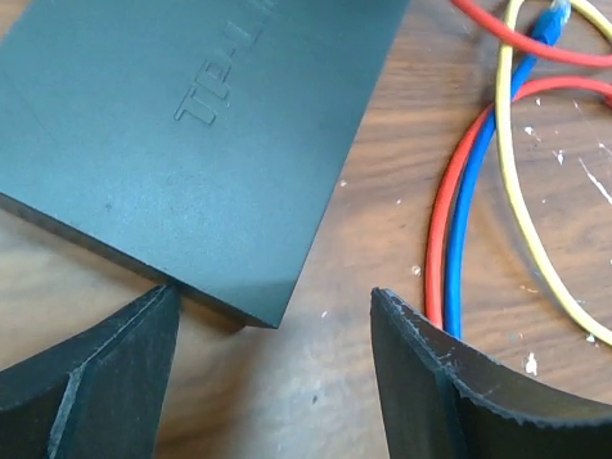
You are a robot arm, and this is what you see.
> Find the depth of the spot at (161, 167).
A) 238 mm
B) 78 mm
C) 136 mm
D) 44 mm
C) 136 mm
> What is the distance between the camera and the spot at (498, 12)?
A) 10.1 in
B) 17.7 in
A) 10.1 in
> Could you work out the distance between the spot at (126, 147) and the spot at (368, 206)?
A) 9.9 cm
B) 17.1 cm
A) 9.9 cm
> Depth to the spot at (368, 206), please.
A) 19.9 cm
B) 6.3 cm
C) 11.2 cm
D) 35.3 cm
A) 19.9 cm
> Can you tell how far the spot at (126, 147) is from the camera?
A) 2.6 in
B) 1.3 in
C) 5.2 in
C) 5.2 in
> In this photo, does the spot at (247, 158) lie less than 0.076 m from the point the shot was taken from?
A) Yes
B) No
B) No
